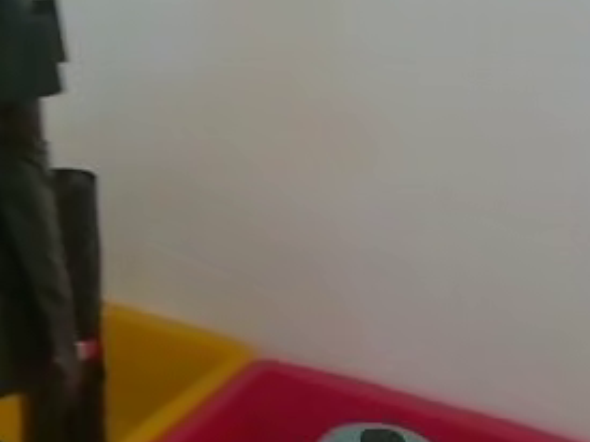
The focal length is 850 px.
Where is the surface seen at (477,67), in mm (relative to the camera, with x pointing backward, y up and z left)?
(-373, 63, -74)

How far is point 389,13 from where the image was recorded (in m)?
0.384

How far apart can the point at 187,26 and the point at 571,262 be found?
211mm

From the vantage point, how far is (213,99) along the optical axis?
0.433 meters

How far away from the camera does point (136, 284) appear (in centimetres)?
48.6

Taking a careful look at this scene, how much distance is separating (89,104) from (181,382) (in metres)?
0.164

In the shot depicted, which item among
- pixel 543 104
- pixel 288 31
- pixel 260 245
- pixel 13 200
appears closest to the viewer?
pixel 13 200

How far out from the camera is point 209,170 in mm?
446

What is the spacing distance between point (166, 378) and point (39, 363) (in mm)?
244

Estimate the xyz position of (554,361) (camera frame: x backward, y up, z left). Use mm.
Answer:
(-392, -63, -113)

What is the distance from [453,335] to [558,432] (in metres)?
0.062

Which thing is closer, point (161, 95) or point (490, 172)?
point (490, 172)

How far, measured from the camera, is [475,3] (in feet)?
1.201

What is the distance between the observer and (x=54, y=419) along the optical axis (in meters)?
0.419

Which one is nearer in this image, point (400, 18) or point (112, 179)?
point (400, 18)

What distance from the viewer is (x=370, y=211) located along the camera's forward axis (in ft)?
1.358

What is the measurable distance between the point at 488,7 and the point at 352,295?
14.8cm

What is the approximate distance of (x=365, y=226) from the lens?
1.369ft

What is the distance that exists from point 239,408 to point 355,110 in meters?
0.151

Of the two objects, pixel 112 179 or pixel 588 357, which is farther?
pixel 112 179

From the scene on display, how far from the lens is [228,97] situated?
43.0cm

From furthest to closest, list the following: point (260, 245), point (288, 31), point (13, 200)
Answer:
point (260, 245), point (288, 31), point (13, 200)

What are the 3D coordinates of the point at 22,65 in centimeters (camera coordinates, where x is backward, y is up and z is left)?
(-19.0, 3.6, 6.3)
